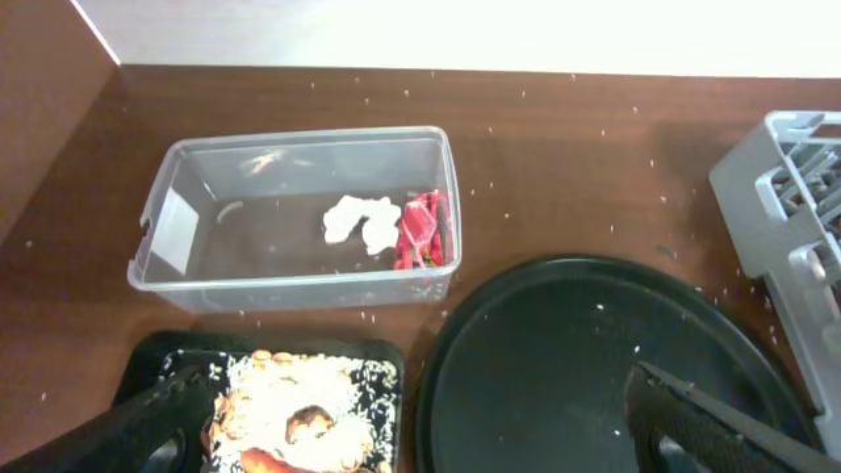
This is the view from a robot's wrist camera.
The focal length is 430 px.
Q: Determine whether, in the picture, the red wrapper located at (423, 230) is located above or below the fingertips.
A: Above
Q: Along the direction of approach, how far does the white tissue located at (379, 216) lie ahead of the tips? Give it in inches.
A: 16.1 inches
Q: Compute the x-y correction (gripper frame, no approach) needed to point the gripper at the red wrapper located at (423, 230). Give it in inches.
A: Right by 0.1 inches, then down by 5.8 inches
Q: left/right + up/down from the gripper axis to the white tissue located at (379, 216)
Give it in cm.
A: Left by 5.2 centimetres, then down by 13.3 centimetres
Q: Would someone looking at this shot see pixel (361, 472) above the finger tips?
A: No
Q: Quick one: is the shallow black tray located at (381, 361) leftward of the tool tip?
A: Yes
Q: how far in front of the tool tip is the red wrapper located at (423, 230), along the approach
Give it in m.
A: 0.397 metres
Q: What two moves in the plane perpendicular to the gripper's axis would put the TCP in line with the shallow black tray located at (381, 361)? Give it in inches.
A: Left by 1.6 inches, then down by 9.5 inches
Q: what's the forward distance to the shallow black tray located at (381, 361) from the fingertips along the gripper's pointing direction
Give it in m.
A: 0.272 metres
